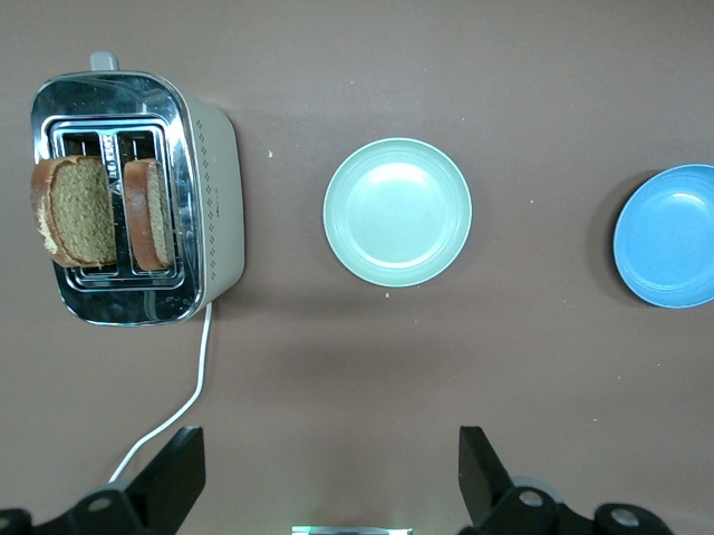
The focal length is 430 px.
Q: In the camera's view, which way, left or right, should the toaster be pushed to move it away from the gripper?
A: left
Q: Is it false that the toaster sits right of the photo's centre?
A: yes
